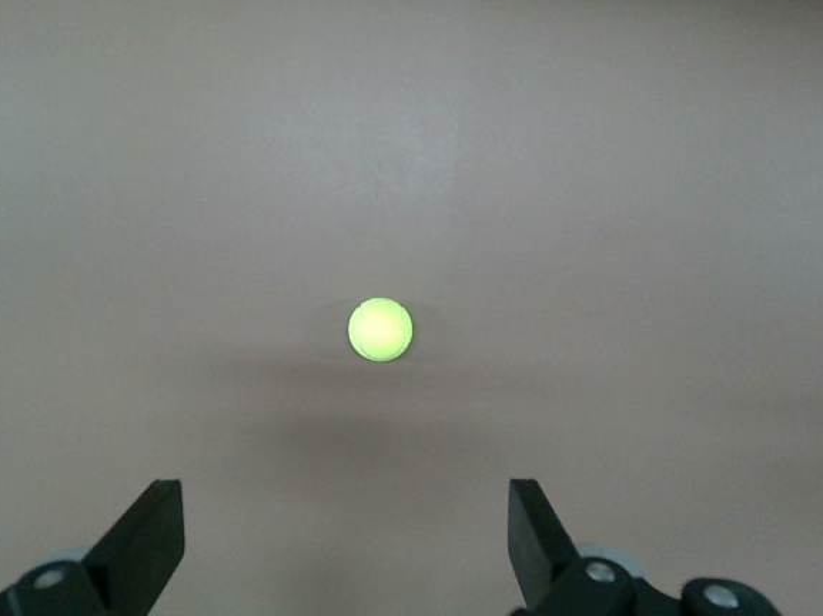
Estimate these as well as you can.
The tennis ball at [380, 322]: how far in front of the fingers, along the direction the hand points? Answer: 394 millimeters or so.
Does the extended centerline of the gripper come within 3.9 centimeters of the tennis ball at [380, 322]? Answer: yes
